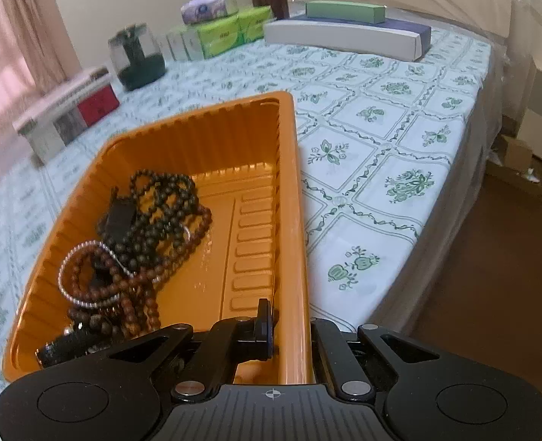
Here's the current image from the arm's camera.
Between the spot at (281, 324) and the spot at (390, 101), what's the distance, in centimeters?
About 34.2 centimeters, straight-line.
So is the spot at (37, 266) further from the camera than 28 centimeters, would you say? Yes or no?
No
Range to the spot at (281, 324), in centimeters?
9.8 centimeters, roughly.
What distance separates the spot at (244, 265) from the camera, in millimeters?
About 203 millimeters.
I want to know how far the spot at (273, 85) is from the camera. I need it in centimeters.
The depth is 41.1 centimeters.
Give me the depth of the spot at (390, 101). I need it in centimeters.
Roughly 33.1 centimeters.
